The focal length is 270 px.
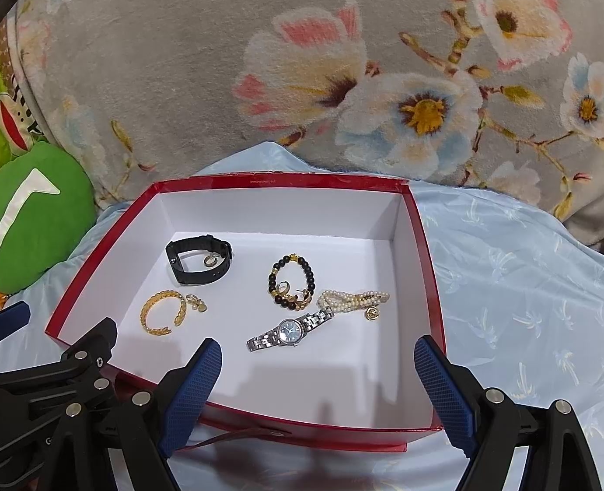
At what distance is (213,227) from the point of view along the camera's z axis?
37.1cm

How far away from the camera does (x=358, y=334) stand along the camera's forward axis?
0.243 metres

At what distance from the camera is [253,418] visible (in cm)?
12.7

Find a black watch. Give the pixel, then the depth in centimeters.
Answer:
(199, 260), 33.4 centimeters

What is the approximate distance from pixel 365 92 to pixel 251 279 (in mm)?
278

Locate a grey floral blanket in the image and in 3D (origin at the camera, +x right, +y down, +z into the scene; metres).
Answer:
[361,84], at (0.072, -0.211, 0.302)

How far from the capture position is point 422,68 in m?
0.265

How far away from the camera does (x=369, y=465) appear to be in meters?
0.151

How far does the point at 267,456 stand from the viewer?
162 mm

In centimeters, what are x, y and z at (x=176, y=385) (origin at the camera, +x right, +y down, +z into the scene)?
(-4.3, 4.5, 7.4)

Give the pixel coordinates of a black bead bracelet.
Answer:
(291, 279)

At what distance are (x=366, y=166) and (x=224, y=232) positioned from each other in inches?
9.25

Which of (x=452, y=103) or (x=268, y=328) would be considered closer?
(x=268, y=328)

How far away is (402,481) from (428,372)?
14.0 cm

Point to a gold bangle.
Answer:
(163,310)

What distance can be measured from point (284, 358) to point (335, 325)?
0.059 m

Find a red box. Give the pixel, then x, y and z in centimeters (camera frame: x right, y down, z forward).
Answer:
(427, 282), at (9.1, 2.6, 18.1)

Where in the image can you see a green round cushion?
(29,216)

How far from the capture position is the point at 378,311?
0.260m

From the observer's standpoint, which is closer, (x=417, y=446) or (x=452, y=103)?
(x=417, y=446)

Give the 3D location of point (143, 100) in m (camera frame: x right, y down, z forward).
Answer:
(-0.244, -0.227, 0.321)

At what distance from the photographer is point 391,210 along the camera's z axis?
304 millimetres

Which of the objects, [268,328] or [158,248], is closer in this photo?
[268,328]
